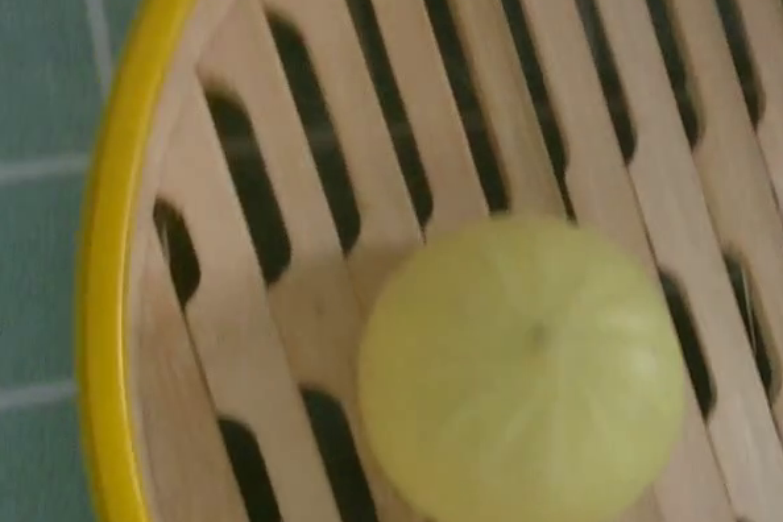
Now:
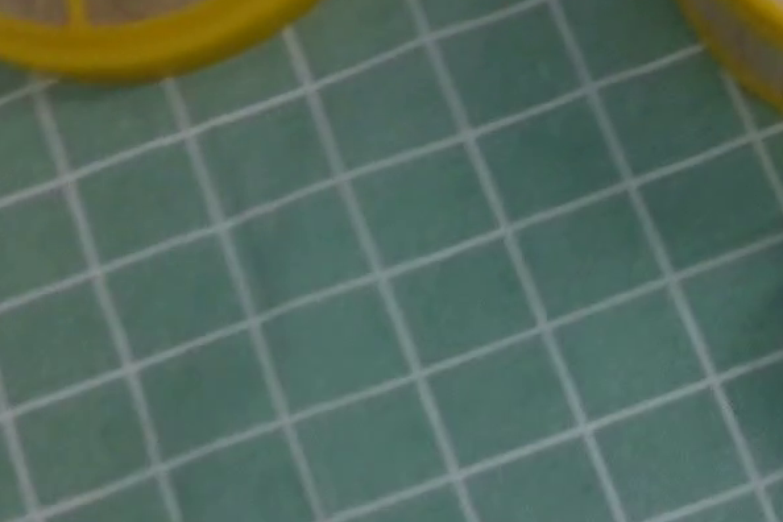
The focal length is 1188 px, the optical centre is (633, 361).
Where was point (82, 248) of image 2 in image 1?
out of view
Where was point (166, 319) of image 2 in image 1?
out of view
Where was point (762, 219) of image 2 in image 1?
out of view
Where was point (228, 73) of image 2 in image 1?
out of view
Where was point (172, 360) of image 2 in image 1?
out of view
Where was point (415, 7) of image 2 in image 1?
out of view
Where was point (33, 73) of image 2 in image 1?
out of view
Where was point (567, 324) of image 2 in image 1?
out of view
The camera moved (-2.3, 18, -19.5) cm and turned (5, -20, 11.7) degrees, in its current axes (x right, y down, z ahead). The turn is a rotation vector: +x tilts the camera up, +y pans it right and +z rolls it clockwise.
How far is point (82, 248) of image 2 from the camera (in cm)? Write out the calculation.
Same point in image 1: out of view, so can't triangulate
Estimated depth ≈ 42.7 cm
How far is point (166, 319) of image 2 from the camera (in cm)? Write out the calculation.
Same point in image 1: out of view, so can't triangulate
Estimated depth ≈ 42.1 cm
